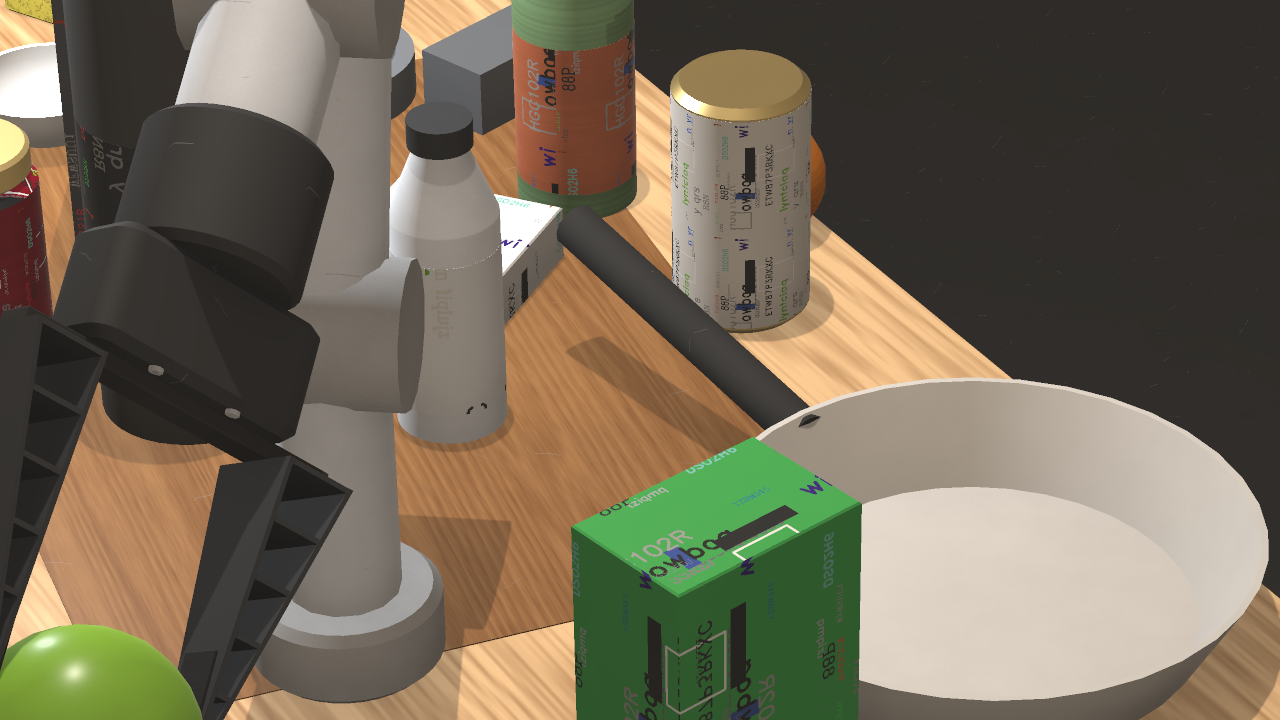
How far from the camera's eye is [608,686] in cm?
157.7

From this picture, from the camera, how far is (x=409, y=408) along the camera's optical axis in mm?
1679

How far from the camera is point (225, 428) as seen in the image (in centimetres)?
134.6

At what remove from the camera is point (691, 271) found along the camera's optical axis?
1.963 metres

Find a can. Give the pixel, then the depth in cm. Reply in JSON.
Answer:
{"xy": [742, 187], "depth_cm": 192.7}

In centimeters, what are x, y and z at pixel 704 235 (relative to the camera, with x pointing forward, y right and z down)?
(194.7, 3.0, -5.9)

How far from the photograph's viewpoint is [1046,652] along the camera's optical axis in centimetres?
174.9

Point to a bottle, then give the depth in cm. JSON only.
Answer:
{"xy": [455, 275], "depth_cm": 185.0}

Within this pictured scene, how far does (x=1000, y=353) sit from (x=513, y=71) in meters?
1.303

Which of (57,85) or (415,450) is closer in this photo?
(415,450)

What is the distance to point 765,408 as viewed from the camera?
1.841 meters

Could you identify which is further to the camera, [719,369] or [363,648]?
[719,369]

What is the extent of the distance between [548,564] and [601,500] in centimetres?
5.4

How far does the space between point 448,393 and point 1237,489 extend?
361mm

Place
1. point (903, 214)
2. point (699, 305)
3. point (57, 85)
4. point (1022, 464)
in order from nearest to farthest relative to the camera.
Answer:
point (1022, 464) < point (699, 305) < point (57, 85) < point (903, 214)

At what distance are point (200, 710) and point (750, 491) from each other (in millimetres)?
334

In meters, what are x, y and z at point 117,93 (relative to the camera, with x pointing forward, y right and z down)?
(1.806, -0.228, -0.116)

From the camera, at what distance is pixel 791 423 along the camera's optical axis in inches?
71.94

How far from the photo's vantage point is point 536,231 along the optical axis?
6.566 ft
